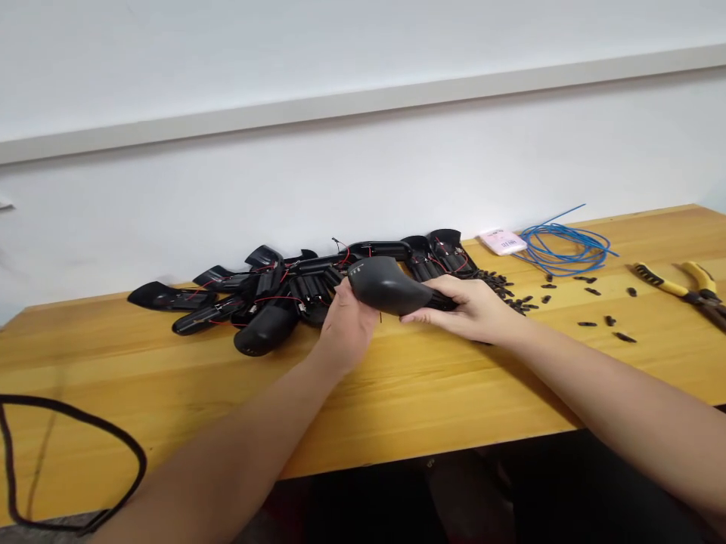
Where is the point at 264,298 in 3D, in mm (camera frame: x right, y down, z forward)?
(-151, 54, 382)

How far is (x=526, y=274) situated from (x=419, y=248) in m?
0.191

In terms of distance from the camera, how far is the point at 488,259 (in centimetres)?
43.4

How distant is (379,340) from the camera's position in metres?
0.348

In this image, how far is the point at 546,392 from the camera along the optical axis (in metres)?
0.257

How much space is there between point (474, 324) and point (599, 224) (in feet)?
1.565

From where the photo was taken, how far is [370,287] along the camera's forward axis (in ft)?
0.748

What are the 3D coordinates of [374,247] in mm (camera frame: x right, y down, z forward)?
(23, -59, 441)

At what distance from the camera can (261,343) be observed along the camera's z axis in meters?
0.332

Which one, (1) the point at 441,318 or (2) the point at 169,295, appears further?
(2) the point at 169,295

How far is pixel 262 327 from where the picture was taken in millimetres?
335

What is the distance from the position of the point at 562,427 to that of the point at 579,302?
0.220m

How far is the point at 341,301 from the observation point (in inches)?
9.38

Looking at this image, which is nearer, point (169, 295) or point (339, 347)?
point (339, 347)

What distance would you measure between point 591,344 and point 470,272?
0.196 meters

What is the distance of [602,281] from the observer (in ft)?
1.189

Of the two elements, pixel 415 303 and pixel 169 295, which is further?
pixel 169 295

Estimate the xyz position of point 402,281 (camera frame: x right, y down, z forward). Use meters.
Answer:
(0.037, 0.012, 0.226)

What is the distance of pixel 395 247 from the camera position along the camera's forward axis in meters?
0.425

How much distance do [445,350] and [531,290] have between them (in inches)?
7.57

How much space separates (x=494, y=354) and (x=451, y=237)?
0.276m
